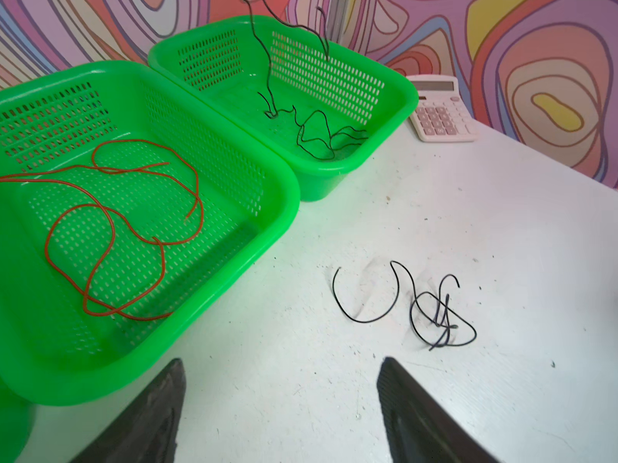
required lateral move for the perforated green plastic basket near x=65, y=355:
left
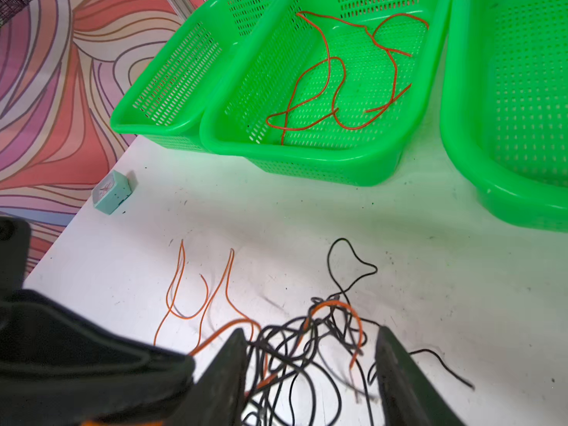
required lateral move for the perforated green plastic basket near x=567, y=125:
right
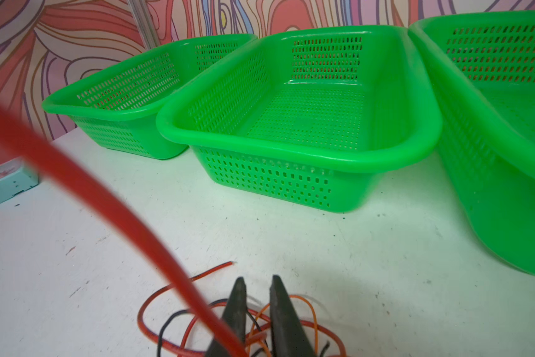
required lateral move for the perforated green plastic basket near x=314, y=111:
right
